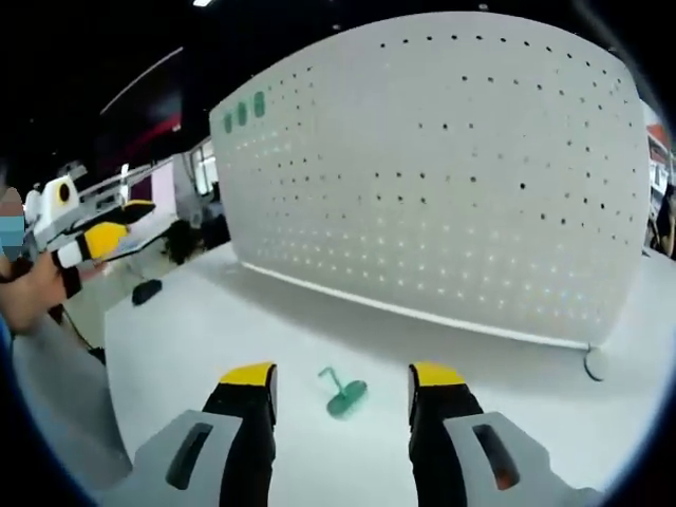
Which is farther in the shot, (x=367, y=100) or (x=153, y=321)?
(x=153, y=321)

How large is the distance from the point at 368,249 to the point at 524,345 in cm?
23.8

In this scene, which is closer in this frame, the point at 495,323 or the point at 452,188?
the point at 452,188

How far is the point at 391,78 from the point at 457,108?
0.245ft

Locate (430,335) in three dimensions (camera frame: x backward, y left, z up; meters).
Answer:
(-0.245, -0.106, -0.089)

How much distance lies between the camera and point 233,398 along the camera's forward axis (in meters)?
0.070

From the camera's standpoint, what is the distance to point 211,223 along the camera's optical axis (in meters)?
2.544

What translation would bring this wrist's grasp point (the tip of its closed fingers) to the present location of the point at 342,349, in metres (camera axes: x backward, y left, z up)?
(-0.117, 0.011, -0.046)

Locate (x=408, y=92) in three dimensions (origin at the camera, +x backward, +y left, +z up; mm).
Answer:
(-168, -65, 167)

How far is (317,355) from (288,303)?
122 mm

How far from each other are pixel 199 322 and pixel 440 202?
384 millimetres

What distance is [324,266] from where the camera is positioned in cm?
33.6

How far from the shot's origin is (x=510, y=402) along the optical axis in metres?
0.135

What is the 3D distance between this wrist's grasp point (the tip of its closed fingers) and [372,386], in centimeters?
9.6

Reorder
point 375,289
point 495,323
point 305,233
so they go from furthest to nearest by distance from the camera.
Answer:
1. point 305,233
2. point 375,289
3. point 495,323

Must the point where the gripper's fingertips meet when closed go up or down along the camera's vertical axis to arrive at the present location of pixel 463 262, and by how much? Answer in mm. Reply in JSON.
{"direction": "up", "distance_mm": 54}

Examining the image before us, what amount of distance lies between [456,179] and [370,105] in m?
0.119

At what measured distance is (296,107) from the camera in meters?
0.242

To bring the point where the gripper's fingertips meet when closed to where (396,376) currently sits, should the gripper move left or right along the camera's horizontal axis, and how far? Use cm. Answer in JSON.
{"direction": "right", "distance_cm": 4.3}

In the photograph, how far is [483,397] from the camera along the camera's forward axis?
0.499 feet

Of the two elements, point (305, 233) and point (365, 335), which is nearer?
point (365, 335)

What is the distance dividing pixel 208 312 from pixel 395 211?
1.099 ft

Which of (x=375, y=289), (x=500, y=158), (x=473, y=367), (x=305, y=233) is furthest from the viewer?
(x=305, y=233)

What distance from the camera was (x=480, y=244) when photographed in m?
0.198

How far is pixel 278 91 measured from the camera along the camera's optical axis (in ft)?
0.797

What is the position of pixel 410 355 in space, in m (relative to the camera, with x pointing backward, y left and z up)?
(-0.223, -0.075, -0.104)

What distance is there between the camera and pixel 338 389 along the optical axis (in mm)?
195
